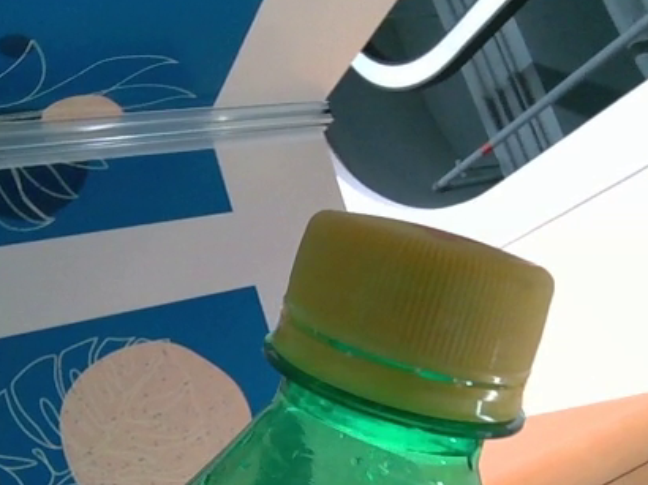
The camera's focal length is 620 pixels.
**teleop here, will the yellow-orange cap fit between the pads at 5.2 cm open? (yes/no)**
yes

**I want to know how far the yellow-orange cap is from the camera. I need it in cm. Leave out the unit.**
7.4

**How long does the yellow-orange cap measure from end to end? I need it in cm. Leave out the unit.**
3.3

